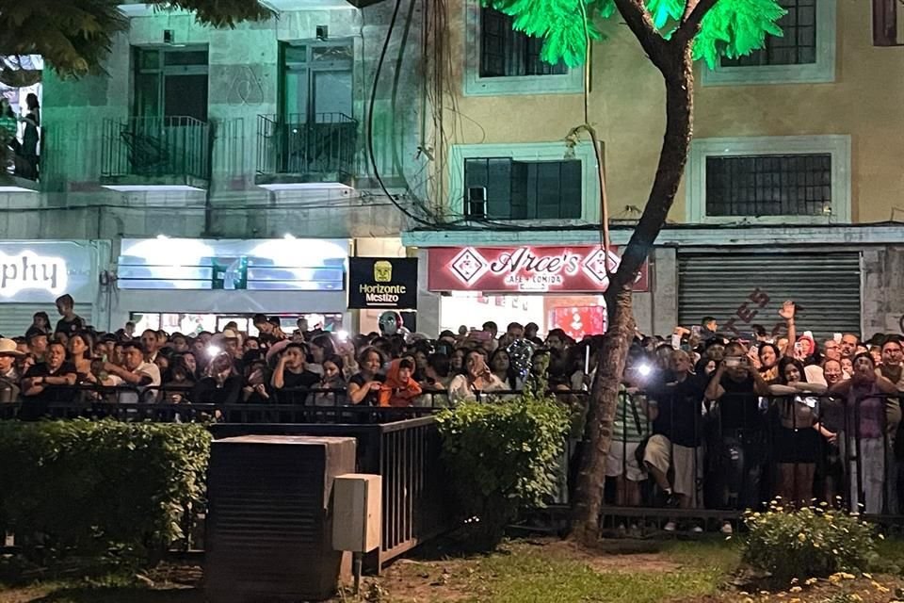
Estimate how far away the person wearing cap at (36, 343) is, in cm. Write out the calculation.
Opposite edges: (37, 328), (37, 362)
Physical size ≈ 37.7 cm
Size in pixels = 362 - 328 = 34 px
Focal length ≈ 1080 px
Distance from the camera = focal length · physical size / size in pixels = 1080 · 37.7 / 34 = 1197.5 cm
